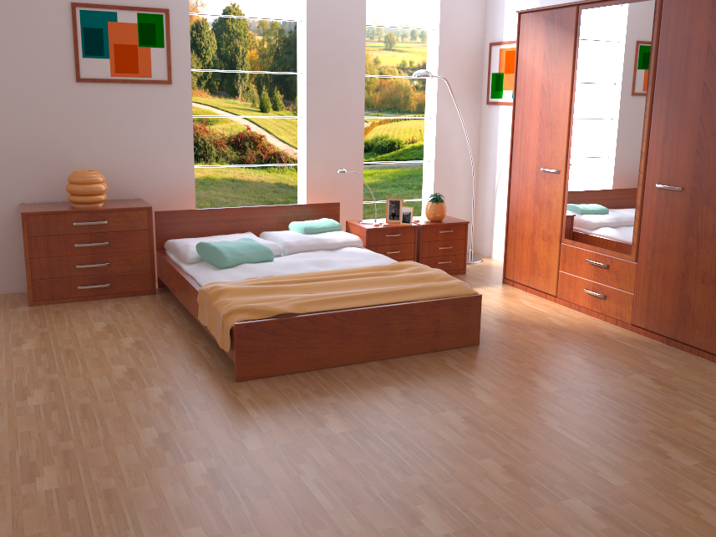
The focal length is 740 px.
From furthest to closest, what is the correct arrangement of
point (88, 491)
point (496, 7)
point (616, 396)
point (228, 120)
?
1. point (228, 120)
2. point (496, 7)
3. point (616, 396)
4. point (88, 491)

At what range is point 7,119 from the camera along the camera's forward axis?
4940mm

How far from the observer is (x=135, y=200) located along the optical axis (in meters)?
5.31

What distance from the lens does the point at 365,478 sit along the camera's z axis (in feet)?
8.94

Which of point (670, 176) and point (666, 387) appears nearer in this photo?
point (666, 387)

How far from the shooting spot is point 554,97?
4.96 metres

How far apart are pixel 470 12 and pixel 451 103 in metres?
0.77

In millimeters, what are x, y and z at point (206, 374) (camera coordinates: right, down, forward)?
(-756, 531, 3723)

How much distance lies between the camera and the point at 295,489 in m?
2.64

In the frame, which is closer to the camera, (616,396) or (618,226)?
(616,396)

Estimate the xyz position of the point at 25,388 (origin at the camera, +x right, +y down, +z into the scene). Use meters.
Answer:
(-1.57, 0.57, 3.51)

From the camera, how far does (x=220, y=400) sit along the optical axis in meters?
3.41

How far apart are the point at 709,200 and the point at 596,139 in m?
0.92

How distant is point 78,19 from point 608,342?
4005mm

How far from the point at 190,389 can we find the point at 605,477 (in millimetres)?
1895

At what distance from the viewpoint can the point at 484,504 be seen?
2559 millimetres

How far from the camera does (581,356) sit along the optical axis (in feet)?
13.3

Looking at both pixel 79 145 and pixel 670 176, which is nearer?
pixel 670 176

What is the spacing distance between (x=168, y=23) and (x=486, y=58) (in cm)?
271

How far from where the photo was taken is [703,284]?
13.2 feet

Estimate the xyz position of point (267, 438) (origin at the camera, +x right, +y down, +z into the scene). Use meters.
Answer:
(-0.37, 0.69, 3.03)

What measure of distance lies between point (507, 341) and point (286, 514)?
2.16m

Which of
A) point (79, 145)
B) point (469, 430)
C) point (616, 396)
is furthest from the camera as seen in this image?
point (79, 145)
